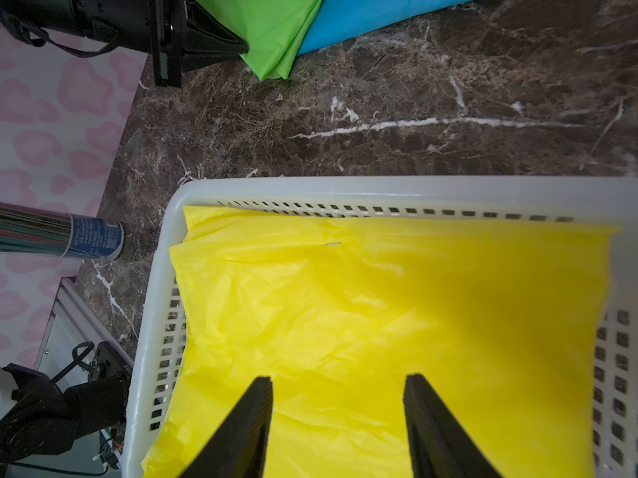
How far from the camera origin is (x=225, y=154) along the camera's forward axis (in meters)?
0.39

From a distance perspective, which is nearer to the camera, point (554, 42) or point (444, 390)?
point (444, 390)

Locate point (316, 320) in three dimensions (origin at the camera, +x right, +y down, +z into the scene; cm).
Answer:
(-0.1, 5.2, 18.5)

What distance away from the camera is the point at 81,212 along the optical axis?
1.886 ft

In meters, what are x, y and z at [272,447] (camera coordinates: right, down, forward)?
(-0.030, 0.127, 0.176)

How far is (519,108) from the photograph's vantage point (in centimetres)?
21.4

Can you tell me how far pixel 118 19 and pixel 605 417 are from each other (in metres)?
0.47

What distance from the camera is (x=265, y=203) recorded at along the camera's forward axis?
219 mm

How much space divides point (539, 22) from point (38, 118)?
0.72 metres

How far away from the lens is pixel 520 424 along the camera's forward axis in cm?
12.8

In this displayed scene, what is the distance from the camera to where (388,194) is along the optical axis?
153 mm

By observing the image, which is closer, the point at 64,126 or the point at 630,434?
the point at 630,434

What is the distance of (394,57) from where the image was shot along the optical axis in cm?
27.8

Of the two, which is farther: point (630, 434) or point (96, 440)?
point (96, 440)

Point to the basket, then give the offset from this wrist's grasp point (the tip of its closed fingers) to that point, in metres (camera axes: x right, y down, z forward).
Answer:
(369, 185), offset (0.025, -0.081, 0.065)

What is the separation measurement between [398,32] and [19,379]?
21.31 inches

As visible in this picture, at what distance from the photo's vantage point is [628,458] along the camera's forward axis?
0.385ft

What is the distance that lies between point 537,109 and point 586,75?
0.04 m
